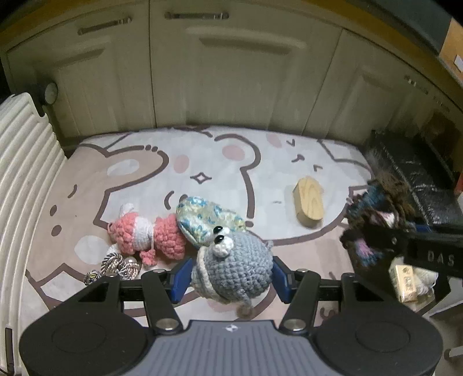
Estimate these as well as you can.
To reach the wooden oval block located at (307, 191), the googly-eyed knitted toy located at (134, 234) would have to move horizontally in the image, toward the right.
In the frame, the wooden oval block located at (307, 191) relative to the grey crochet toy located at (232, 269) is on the right.
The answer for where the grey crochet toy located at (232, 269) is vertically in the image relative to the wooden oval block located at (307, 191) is down.
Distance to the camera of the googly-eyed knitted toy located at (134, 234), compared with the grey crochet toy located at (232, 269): farther.
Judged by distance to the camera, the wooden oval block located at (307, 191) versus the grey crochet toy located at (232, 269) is farther.
